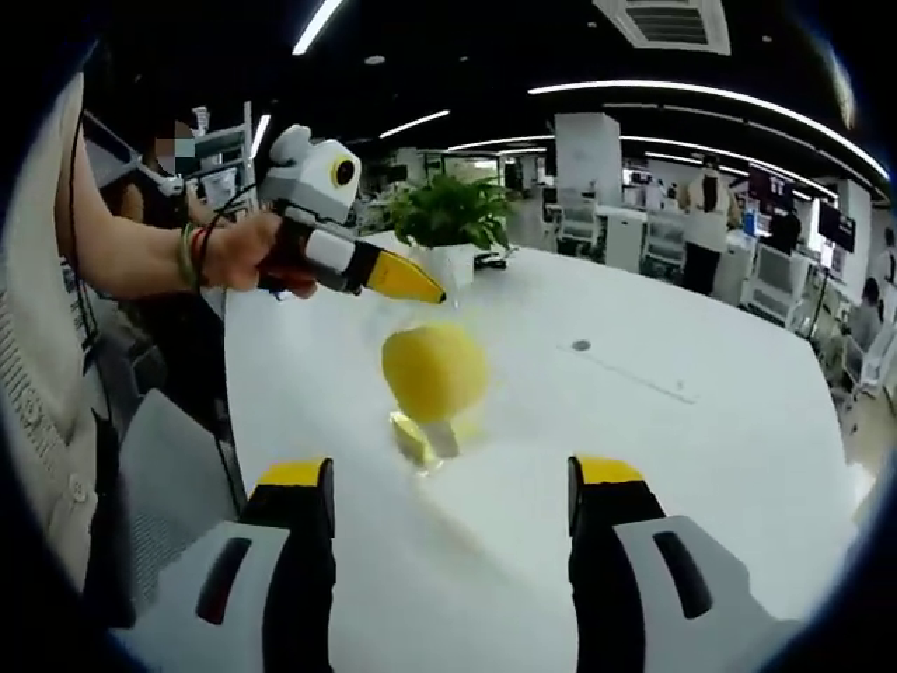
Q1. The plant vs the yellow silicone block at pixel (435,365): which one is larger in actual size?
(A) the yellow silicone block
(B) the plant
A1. (B)

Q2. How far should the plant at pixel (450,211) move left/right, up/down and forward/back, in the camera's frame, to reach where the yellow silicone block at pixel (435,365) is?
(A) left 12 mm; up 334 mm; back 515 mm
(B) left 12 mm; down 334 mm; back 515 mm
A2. (B)

